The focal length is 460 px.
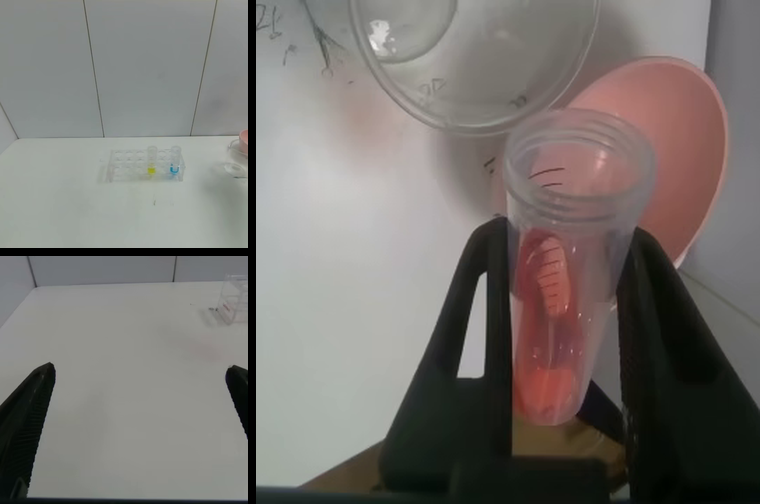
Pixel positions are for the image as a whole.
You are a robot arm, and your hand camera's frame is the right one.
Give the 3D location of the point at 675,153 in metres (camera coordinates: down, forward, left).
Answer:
(-0.064, 0.290, -0.108)

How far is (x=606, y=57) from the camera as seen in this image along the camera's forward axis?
0.925ft

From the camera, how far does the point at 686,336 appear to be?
0.086 m

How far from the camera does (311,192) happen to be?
0.774 ft

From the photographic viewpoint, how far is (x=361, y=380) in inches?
12.31

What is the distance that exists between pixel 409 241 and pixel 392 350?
8.4cm

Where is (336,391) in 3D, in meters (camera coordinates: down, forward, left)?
(0.093, 0.307, 0.115)

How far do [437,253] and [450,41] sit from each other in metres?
0.125

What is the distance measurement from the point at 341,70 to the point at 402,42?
3.1 centimetres

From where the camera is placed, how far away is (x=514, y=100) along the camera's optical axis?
0.265 metres

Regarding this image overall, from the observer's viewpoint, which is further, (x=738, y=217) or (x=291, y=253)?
(x=738, y=217)

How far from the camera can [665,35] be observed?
0.970 ft

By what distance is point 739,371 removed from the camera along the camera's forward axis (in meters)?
0.439

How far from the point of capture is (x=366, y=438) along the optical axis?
34.3cm

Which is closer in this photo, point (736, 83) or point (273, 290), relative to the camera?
point (273, 290)

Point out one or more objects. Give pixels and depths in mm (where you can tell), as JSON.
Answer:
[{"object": "pink bowl", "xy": [674, 154], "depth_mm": 290}, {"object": "clear glass beaker", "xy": [473, 57]}]

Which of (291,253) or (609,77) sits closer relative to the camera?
(609,77)

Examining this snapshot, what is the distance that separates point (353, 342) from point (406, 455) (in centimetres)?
24.2
